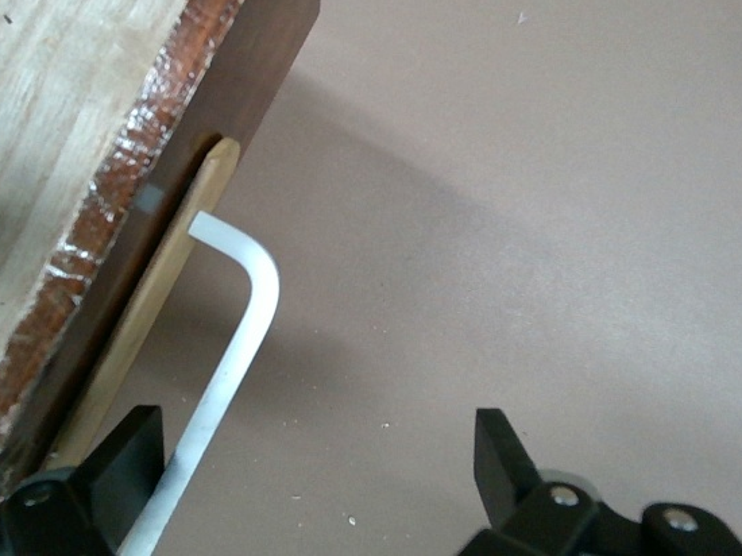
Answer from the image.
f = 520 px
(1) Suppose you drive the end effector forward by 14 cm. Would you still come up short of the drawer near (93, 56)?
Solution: nope
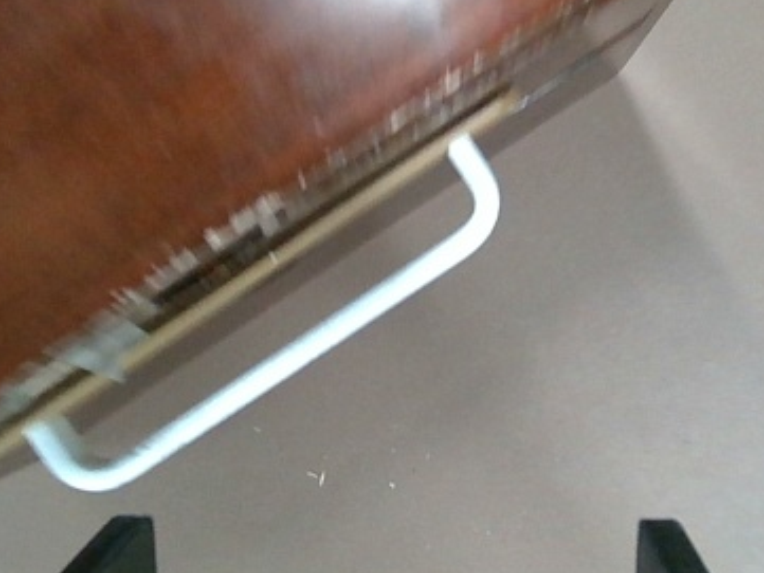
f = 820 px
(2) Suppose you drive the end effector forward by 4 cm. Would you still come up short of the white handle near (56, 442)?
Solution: yep
